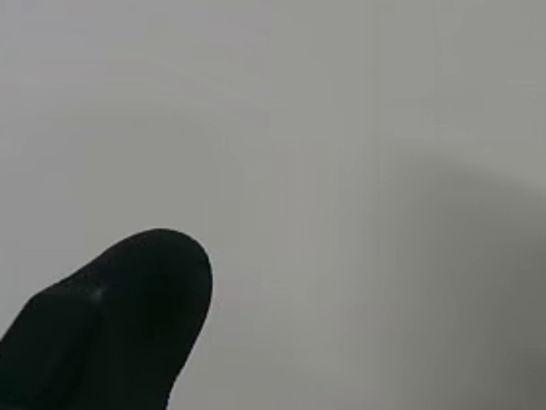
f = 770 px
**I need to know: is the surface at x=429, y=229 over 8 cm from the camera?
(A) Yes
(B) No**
(A) Yes

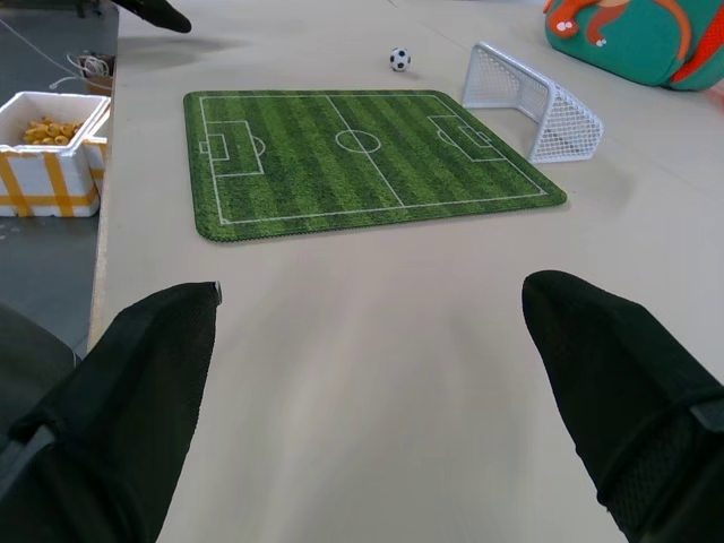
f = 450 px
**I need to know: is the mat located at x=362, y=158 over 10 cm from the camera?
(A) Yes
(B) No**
(A) Yes

